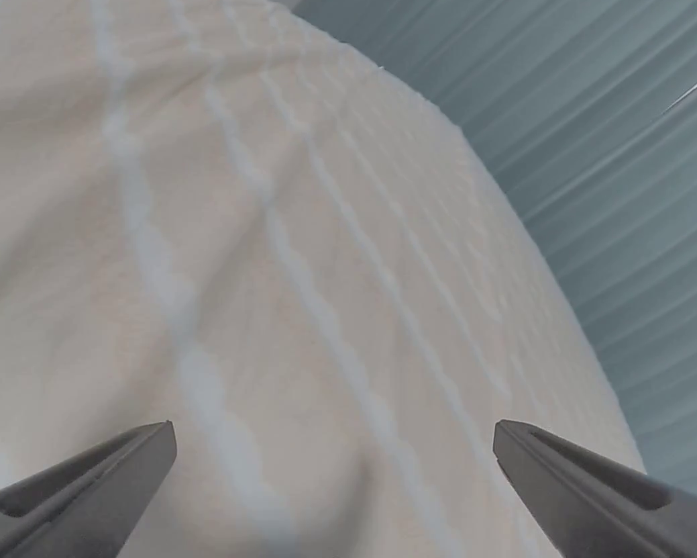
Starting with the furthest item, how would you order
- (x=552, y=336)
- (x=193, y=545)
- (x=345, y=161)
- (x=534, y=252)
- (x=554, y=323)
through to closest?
1. (x=534, y=252)
2. (x=554, y=323)
3. (x=552, y=336)
4. (x=345, y=161)
5. (x=193, y=545)

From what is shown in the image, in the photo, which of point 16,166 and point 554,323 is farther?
point 554,323

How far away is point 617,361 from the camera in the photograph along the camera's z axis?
3.575ft

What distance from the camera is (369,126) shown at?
1.272ft

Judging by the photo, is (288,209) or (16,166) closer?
(16,166)

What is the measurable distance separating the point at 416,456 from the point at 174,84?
0.820 ft

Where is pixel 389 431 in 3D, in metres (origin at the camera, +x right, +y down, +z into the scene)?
(0.021, 0.076, 0.167)

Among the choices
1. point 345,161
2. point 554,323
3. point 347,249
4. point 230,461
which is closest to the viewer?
point 230,461

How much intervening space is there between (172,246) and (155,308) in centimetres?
2.9

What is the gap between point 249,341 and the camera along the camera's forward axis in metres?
0.14

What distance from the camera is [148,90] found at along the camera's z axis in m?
0.16

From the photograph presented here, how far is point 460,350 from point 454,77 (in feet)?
4.59

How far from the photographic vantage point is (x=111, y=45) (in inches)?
5.94

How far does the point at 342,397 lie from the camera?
15.7cm

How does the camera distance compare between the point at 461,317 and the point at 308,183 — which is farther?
the point at 461,317

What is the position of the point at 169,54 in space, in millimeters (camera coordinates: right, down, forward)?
(-115, -144, 182)

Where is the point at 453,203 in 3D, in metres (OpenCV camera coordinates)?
(0.145, -0.102, 0.465)

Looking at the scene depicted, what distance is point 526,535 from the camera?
0.20 metres

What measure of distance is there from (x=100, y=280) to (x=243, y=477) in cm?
8.3

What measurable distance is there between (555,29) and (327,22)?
1.15m

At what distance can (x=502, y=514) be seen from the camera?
0.645 feet

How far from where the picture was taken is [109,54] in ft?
0.48

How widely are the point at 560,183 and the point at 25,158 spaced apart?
4.603ft
